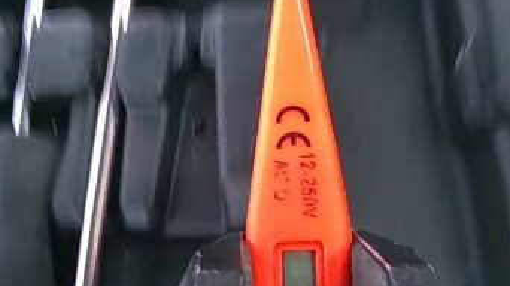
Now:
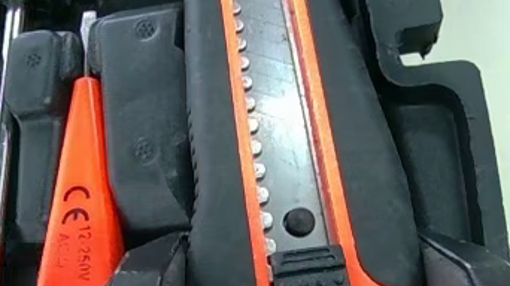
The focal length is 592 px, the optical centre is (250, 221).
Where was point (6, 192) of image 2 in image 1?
[111, 177]
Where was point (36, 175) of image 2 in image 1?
[142, 162]
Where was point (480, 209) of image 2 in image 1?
out of view
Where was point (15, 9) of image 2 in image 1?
out of view
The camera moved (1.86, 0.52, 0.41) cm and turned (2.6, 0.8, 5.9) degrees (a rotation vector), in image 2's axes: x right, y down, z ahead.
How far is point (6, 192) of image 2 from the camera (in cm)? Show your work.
Same point in image 1: (111, 177)
Lens distortion: small
Without the rotation = (111, 177) rotated by (-2.6, -0.8, -5.9) degrees = (100, 219)
Parallax in x = 100 - 6 = 94 px
Pixels from centre = 100 - 250 = -150 px
Depth = (focal length * move right - pixels from centre * move ahead) / parallax = (592 * 1.86 - (-150) * 0.41) / 94 = (1101.12 - (-61.5)) / 94 = 1162.62 / 94 = 12.4 cm
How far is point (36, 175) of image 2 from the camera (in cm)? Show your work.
Same point in image 1: (142, 162)
Lens distortion: small
Without the rotation = (142, 162) rotated by (-2.6, -0.8, -5.9) degrees = (130, 201)
Parallax in x = 130 - 36 = 94 px
Pixels from centre = 130 - 250 = -120 px
Depth = (focal length * move right - pixels from centre * move ahead) / parallax = (592 * 1.86 - (-120) * 0.41) / 94 = (1101.12 - (-49.2)) / 94 = 1150.32 / 94 = 12.2 cm
